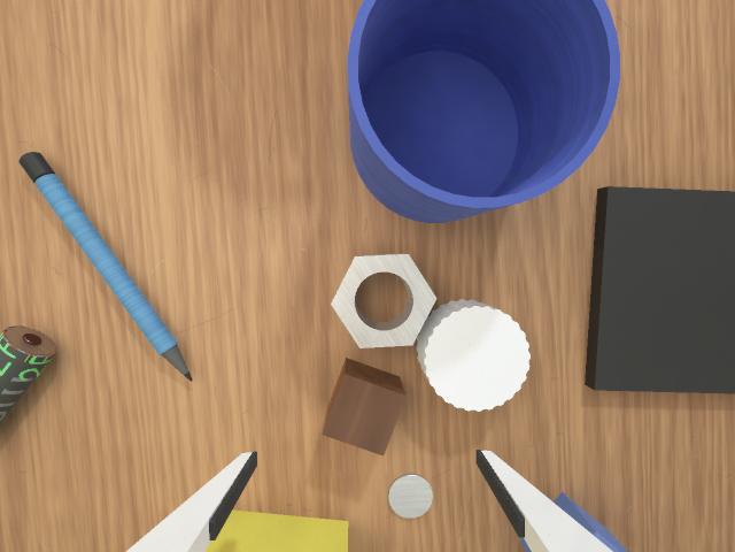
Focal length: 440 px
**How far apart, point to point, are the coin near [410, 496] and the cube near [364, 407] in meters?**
0.062

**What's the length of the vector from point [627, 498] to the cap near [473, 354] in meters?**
0.116

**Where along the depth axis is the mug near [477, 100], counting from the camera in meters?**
0.196

